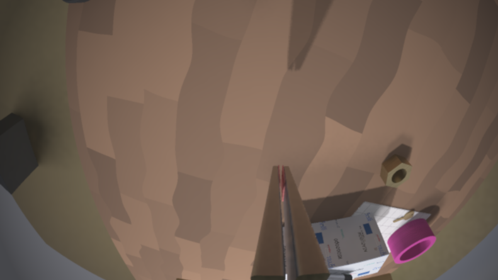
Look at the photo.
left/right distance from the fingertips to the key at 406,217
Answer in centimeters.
24.5 centimeters to the right
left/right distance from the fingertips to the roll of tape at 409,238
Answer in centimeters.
25.8 centimeters to the right
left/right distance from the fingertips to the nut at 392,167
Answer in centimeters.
14.9 centimeters to the right
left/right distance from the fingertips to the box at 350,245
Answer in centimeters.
10.9 centimeters to the right
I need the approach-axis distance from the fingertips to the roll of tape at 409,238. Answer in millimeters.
47 millimeters
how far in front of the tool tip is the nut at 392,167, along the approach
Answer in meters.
0.064 meters
